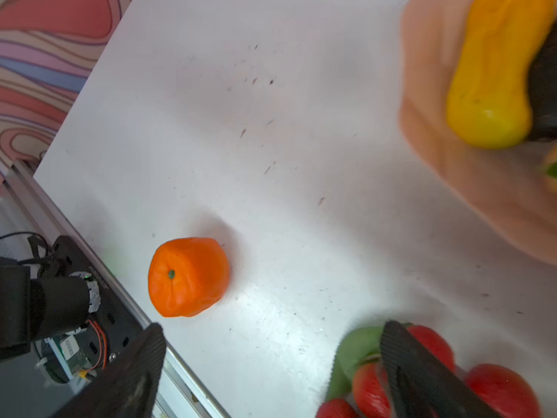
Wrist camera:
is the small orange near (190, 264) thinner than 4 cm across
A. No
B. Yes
A. No
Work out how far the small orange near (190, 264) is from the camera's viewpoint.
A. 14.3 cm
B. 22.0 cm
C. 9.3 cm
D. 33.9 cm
B. 22.0 cm
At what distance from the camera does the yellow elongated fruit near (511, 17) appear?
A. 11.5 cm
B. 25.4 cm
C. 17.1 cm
C. 17.1 cm
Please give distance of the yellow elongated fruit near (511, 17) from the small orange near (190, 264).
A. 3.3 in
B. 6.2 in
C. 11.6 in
C. 11.6 in
